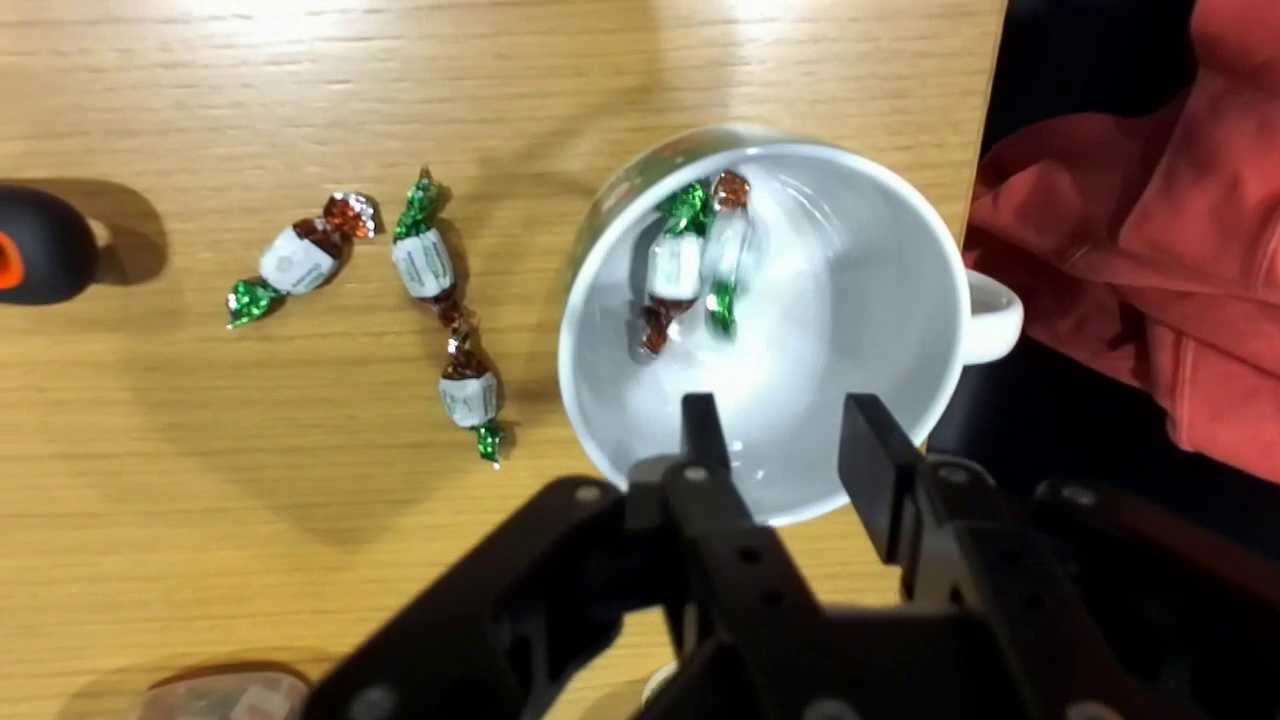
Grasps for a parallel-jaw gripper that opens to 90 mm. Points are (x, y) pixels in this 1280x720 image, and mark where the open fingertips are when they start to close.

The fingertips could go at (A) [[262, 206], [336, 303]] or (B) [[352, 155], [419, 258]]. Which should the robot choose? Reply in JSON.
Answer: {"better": "A", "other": "slips"}

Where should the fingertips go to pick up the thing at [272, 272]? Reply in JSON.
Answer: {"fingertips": [[273, 192], [369, 278]]}

